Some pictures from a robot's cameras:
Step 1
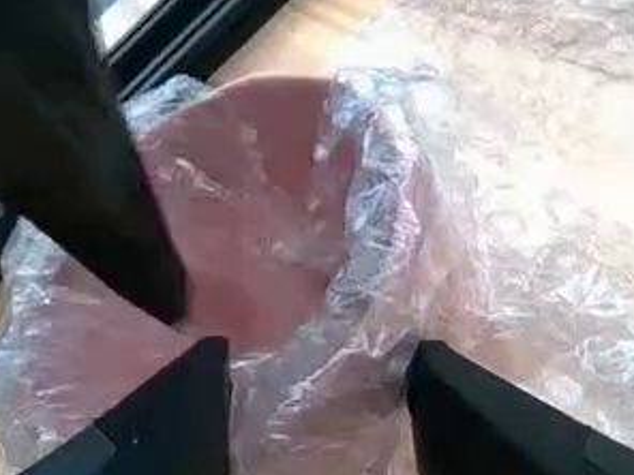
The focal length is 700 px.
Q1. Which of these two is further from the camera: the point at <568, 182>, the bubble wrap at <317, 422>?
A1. The point at <568, 182>.

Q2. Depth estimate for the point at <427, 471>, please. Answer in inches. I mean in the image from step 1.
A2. 3.8 in.

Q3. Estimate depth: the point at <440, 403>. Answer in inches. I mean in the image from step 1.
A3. 3.6 in.

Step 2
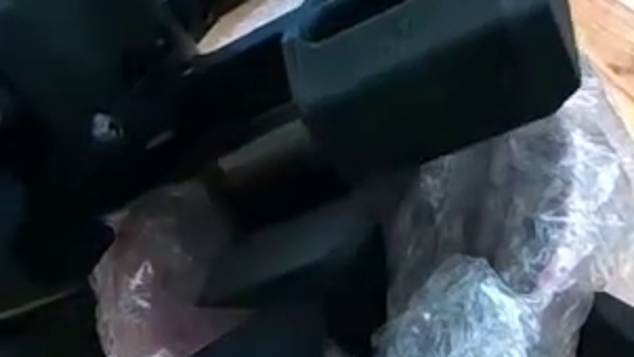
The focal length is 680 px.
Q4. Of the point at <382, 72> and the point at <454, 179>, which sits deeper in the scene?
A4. The point at <454, 179>.

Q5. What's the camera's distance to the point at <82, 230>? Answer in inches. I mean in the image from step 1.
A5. 4.7 in.

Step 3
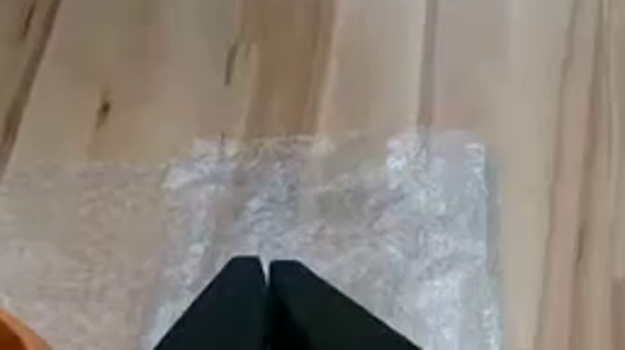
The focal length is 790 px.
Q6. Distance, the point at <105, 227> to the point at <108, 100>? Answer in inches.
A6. 3.2 in.

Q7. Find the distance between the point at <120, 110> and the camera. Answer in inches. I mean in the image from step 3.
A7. 17.5 in.

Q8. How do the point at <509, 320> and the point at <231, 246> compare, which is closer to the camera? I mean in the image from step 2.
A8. The point at <509, 320>.

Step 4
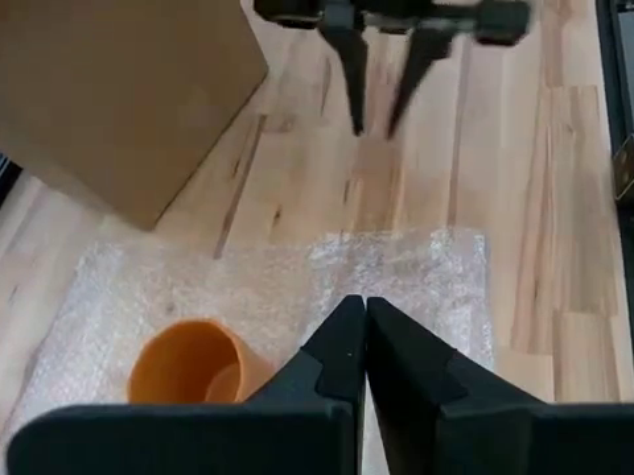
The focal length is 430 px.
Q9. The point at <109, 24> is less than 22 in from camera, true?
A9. Yes.

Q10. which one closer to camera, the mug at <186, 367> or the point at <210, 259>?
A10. The mug at <186, 367>.

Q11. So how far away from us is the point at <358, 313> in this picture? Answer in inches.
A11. 3.6 in.

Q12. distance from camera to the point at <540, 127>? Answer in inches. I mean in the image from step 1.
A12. 9.2 in.

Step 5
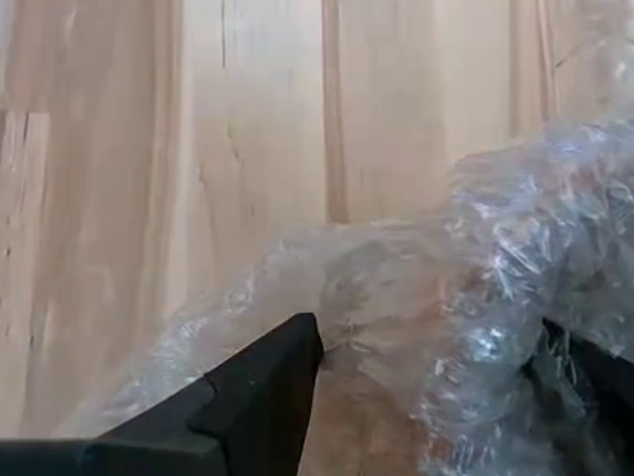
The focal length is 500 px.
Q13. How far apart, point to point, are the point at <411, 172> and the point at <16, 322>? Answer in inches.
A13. 4.7 in.

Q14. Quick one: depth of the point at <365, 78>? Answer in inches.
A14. 6.4 in.

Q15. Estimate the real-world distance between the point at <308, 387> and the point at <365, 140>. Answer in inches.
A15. 3.5 in.

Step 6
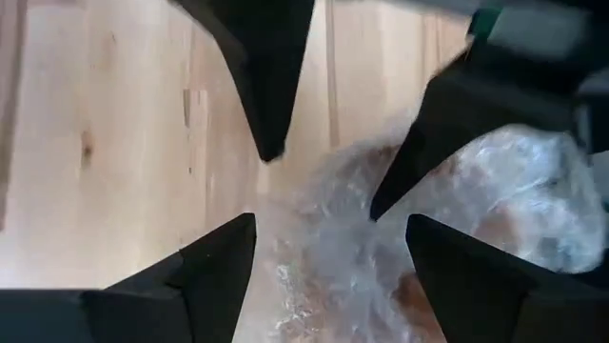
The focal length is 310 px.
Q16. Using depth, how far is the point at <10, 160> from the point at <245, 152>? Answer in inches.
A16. 6.5 in.

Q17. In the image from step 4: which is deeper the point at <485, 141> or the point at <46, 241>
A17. The point at <46, 241>.

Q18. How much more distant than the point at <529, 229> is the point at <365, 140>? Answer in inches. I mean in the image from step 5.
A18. 2.2 in.

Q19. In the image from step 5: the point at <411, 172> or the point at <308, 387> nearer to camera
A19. The point at <308, 387>.

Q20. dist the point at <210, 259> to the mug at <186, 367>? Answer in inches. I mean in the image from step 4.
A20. 5.5 in.

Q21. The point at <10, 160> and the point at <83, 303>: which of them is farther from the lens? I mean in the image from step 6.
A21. The point at <10, 160>.

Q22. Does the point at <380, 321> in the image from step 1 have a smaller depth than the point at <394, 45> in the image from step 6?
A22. Yes.

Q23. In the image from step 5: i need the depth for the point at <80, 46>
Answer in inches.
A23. 6.2 in.

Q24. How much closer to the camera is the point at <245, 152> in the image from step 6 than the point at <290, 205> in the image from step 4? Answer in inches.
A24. 9.3 in.

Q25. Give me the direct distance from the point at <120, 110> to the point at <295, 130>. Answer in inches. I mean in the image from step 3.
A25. 4.1 in.

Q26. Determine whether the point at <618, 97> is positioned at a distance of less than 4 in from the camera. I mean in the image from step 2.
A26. No.

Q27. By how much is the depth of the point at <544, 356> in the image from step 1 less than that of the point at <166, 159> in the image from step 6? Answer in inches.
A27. 1.2 in.

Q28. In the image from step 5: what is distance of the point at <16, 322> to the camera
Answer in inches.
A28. 5.6 in.

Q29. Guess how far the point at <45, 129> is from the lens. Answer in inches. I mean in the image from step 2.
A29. 4.6 in.

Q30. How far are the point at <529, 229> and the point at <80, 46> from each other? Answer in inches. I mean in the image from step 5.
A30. 5.5 in.

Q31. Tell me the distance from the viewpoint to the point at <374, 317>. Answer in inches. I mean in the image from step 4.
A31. 3.6 in.

